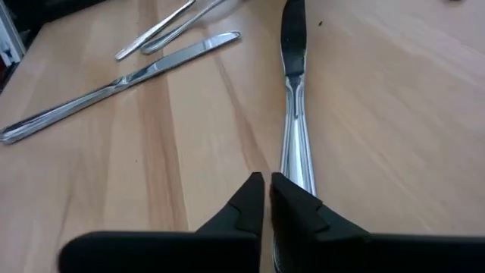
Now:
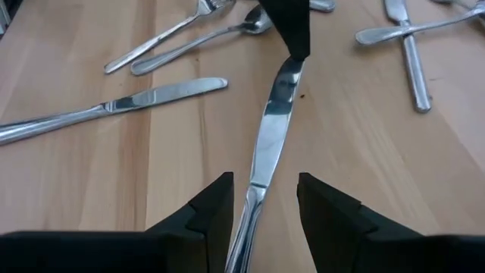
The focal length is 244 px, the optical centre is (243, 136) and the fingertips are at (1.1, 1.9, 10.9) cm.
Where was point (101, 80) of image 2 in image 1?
[113, 67]
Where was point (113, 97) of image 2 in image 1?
[127, 75]
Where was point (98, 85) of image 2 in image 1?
[111, 70]
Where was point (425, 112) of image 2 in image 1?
[460, 0]
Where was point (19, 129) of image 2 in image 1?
[38, 120]
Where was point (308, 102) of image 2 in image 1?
[328, 27]
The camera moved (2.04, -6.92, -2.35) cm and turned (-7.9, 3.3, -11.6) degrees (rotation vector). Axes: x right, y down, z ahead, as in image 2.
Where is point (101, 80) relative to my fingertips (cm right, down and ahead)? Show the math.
Match in image 1: (113, 67)
Lens distortion: small
With the camera's turn undone = (113, 67) rotated by (7.9, -3.3, 11.6) degrees = (108, -3)
Disparity in y = -3 - 80 = -83 px
Pixels from centre = -3 - 136 = -139 px
Depth = (focal length · move down - pixels from centre · move ahead) / disparity = (244 · (-6.92) - (-139) · (-2.35)) / (-83) = (-1688.48 - 326.65) / (-83) = -2015.13 / (-83) = 24.3 cm
Right of the camera ≈ -14.3 cm
Down from the camera ≈ -5.6 cm
Offset = (right, down, depth) - fingertips = (-14.3, -5.6, 24.3) - (1.1, 1.9, 10.9) = (-15.4, -7.5, 13.4) cm
Between the fingers? no
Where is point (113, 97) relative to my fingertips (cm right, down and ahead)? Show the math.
Match in image 1: (127, 75)
Lens distortion: small
With the camera's turn undone = (127, 75) rotated by (7.9, -3.3, 11.6) degrees = (122, 10)
Disparity in y = 10 - 97 = -87 px
Pixels from centre = 10 - 136 = -126 px
Depth = (focal length · move down - pixels from centre · move ahead) / disparity = (244 · (-6.92) - (-126) · (-2.35)) / (-87) = (-1688.48 - 296.1) / (-87) = -1984.58 / (-87) = 22.8 cm
Right of the camera = (x - centre x) · depth / focal length = (113 - 243) · 22.8 / 244 = -12.1 cm
Down from the camera = (y - centre y) · depth / focal length = (97 - 136) · 22.8 / 244 = -3.6 cm
Offset = (right, down, depth) - fingertips = (-12.1, -3.6, 22.8) - (1.1, 1.9, 10.9) = (-13.2, -5.5, 11.9) cm
Between the fingers? no
